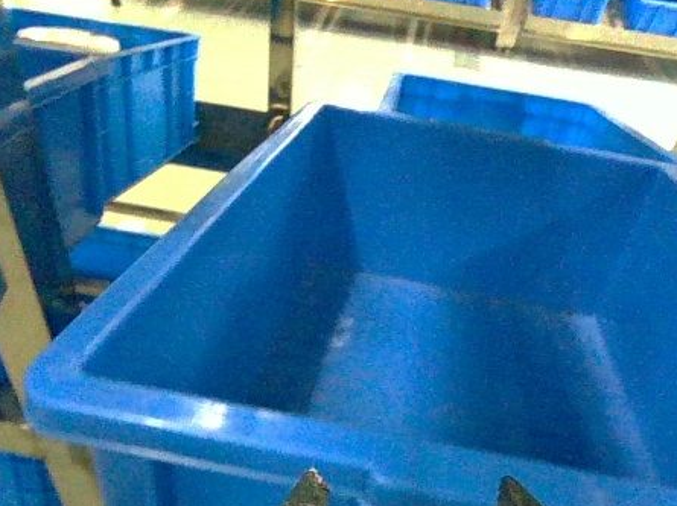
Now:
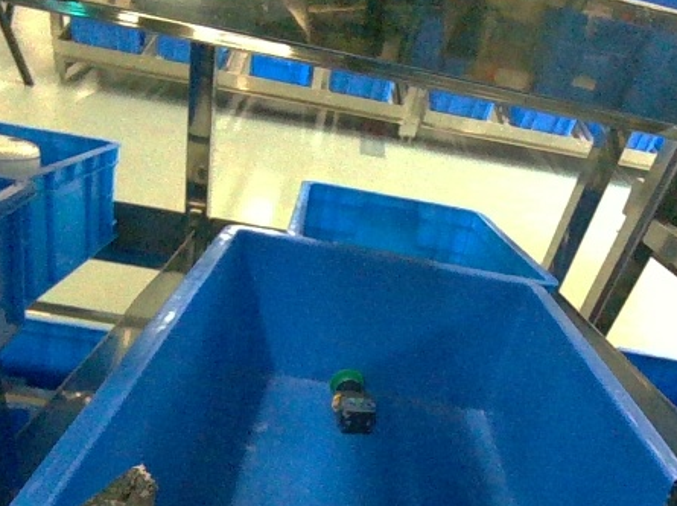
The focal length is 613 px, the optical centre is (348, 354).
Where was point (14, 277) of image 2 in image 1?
[88, 166]
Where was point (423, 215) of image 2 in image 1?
[528, 108]
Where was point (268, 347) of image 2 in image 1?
[354, 241]
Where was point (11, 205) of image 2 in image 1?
[77, 81]
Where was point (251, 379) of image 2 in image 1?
[336, 276]
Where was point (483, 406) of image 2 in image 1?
[595, 312]
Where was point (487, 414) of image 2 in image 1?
[600, 321]
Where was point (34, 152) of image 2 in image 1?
[114, 46]
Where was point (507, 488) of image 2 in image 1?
[623, 399]
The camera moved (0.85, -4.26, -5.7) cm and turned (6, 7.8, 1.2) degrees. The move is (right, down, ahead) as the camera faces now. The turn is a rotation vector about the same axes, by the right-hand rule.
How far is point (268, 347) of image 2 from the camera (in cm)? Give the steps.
In image 1: (354, 241)
Lens distortion: small
With the camera's turn undone = (354, 241) rotated by (-6, -7.8, -1.2) degrees = (269, 307)
Shift in y = 307 − 347 = -40 px
Pixels from centre = 307 − 354 = -47 px
Depth = (focal length × move down − pixels from centre × move ahead) ÷ shift = (613 × (-4.26) − (-47) × (-5.7)) ÷ (-40) = (-2611.38 − 267.9) ÷ (-40) = -2879.28 ÷ (-40) = 72.0 cm
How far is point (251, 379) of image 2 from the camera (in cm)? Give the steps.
In image 1: (336, 276)
Lens distortion: small
With the camera's turn undone = (336, 276) rotated by (-6, -7.8, -1.2) degrees = (251, 341)
Shift in y = 341 − 379 = -38 px
Pixels from centre = 341 − 354 = -13 px
Depth = (focal length × move down − pixels from centre × move ahead) ÷ shift = (613 × (-4.26) − (-13) × (-5.7)) ÷ (-38) = (-2611.38 − 74.1) ÷ (-38) = -2685.48 ÷ (-38) = 70.7 cm
